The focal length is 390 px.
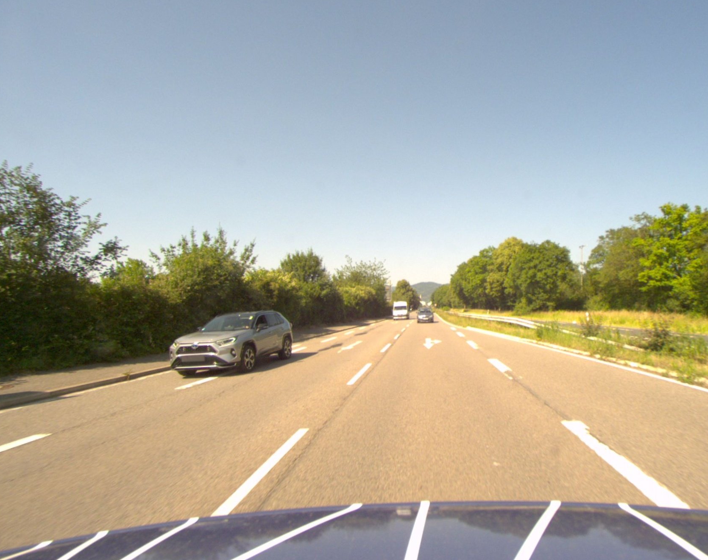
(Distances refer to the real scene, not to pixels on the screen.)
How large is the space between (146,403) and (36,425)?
1.57 meters

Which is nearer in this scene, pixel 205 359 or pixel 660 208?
pixel 205 359

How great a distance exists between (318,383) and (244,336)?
3124 mm

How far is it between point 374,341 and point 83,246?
11.7 m

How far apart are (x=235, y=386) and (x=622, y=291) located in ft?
168

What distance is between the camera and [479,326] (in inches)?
1033

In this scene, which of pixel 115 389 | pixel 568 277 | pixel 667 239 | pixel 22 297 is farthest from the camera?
pixel 568 277

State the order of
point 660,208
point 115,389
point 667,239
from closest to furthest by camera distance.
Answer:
point 115,389 < point 667,239 < point 660,208

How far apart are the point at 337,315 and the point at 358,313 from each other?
31.7 feet

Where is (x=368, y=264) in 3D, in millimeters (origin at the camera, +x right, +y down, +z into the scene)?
(2927, -2295, 61795)

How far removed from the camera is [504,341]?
1706cm

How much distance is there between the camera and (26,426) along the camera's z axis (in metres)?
7.45

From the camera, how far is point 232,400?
26.3 ft

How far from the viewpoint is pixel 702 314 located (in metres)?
31.5

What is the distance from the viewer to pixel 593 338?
1118 cm

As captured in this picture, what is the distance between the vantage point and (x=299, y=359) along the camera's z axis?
14276 millimetres

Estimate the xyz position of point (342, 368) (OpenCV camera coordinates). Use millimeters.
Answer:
(-231, 2550, 11155)

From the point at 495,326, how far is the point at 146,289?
18.4 metres

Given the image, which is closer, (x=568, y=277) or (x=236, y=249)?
(x=236, y=249)

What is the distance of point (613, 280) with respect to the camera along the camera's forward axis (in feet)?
143

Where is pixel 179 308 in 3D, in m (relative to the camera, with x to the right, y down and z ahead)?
(-7.03, 1.26, 17.88)

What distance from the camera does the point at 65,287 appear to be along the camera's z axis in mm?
13289

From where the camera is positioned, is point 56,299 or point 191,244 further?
point 191,244
